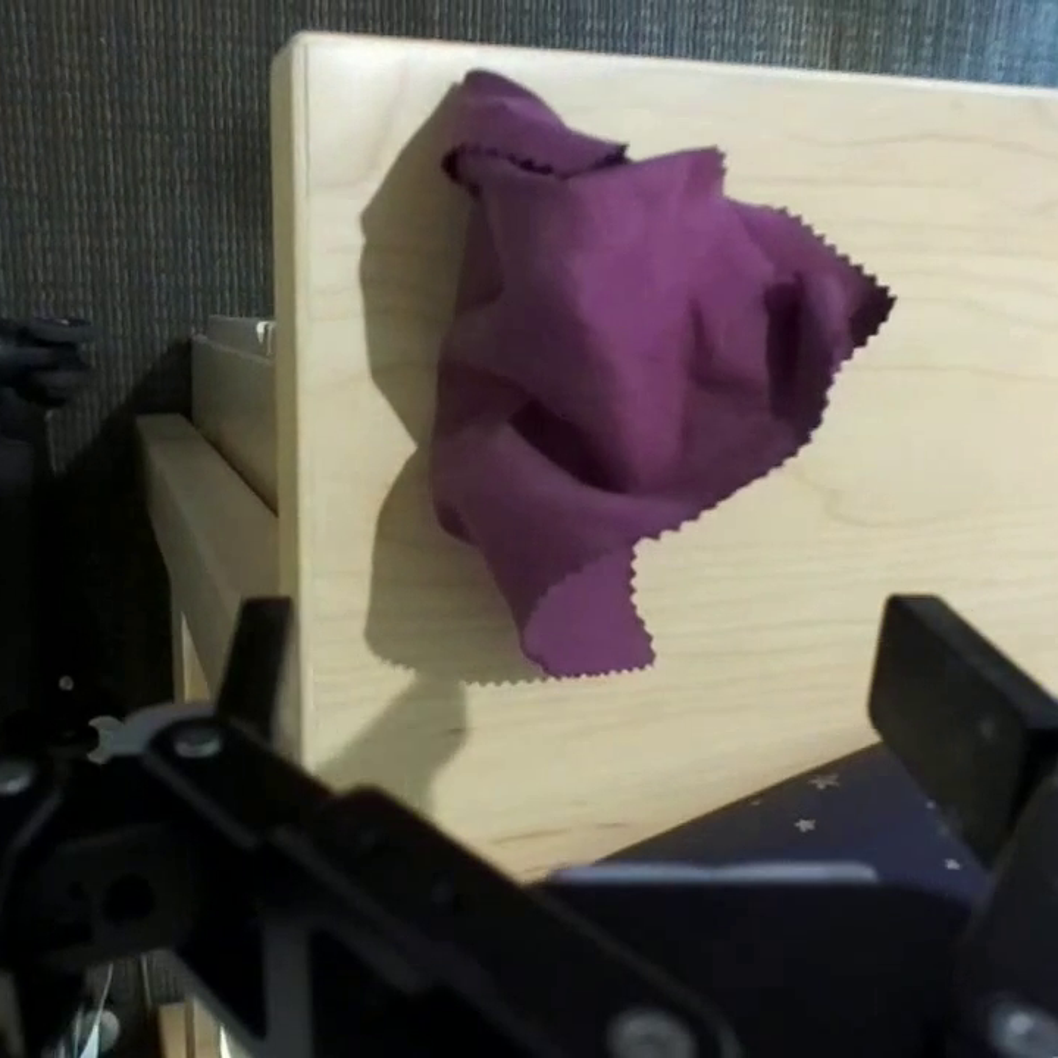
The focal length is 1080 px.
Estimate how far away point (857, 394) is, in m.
0.265
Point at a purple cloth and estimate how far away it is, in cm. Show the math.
Location: (667, 313)
Opposite edges: (446, 530), (713, 150)
Size in pixels = √((713 − 446)² + (530 − 150)²) = 464 px
Actual size ≈ 8.9 cm
Distance from the camera = focal length × actual size ÷ size in pixels = 1080 × 8.9 ÷ 464 = 20.7 cm
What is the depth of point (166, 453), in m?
0.782
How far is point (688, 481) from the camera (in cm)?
20.6
